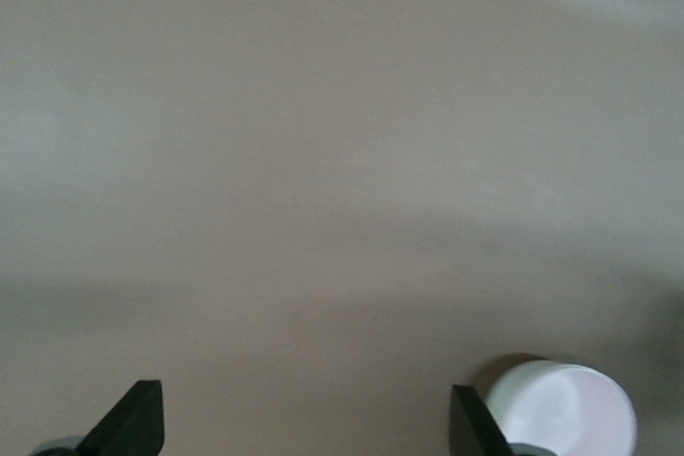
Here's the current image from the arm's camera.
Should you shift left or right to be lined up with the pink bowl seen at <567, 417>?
right
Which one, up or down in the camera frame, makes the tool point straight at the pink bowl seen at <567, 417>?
down
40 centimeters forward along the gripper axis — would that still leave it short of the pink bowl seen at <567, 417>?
no
